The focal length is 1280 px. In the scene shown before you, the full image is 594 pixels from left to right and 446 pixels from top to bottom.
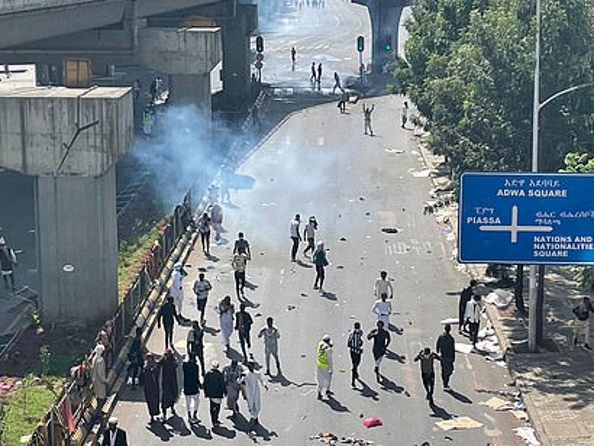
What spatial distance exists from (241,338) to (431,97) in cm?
1121

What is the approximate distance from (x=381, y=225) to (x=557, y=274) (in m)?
7.95

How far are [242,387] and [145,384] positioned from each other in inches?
61.6

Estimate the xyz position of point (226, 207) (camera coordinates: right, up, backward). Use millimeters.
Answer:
(-2180, 472, -39749)

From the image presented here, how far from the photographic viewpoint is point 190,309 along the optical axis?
28036 millimetres

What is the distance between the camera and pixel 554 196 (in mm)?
18624

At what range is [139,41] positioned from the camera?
47.4m

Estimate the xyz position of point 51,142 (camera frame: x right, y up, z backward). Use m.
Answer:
(-4.99, 1.64, -26.04)

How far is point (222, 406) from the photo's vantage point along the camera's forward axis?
71.2 feet

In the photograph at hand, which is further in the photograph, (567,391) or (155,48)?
(155,48)

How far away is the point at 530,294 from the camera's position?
2511cm

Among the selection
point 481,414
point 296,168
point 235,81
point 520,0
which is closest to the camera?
point 481,414

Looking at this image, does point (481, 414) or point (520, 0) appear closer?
point (481, 414)

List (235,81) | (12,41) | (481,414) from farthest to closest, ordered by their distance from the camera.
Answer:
(235,81) → (12,41) → (481,414)

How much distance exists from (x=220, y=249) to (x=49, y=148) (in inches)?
353

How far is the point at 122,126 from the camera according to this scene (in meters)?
26.9

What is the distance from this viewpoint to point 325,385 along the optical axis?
2190 cm

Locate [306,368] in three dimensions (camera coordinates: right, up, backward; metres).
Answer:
(0.18, -2.72, -23.90)

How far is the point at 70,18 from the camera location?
3911 cm

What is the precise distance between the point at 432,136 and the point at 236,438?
18266 millimetres

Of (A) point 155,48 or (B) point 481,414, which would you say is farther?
(A) point 155,48

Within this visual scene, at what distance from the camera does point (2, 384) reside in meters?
22.4

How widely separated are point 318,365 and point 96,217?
23.2 ft
